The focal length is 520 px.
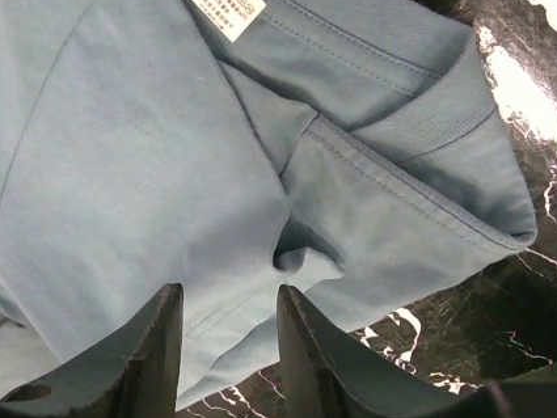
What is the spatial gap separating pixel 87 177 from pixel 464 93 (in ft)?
0.58

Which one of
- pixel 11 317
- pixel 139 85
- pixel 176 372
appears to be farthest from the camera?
pixel 11 317

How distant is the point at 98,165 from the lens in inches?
9.86

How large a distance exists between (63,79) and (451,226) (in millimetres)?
180

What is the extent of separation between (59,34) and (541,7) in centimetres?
18.6

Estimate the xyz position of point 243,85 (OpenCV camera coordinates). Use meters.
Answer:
(-0.015, -0.050, 0.210)

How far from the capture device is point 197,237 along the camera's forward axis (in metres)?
0.25

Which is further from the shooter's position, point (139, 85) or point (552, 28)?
point (139, 85)

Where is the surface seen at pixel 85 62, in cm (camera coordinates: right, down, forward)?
(-8.6, -6.5, 22.3)

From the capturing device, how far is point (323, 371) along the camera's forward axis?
85 mm

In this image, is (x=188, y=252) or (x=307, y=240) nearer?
(x=307, y=240)

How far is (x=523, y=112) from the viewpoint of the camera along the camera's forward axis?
0.20 meters

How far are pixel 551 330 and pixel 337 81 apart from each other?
15.0 centimetres

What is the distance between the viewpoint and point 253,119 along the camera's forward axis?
8.52 inches

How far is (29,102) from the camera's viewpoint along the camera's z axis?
239 mm

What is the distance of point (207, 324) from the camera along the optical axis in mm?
259

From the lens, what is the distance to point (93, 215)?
0.27 metres

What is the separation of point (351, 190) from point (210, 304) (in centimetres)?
8.9

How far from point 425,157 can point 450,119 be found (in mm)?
19

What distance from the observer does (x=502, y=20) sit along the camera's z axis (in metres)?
0.18

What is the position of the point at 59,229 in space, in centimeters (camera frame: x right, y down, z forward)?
(-12.2, 1.2, 27.6)

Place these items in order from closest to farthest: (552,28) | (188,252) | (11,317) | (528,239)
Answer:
1. (552,28)
2. (528,239)
3. (188,252)
4. (11,317)

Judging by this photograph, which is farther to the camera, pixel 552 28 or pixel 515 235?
pixel 515 235
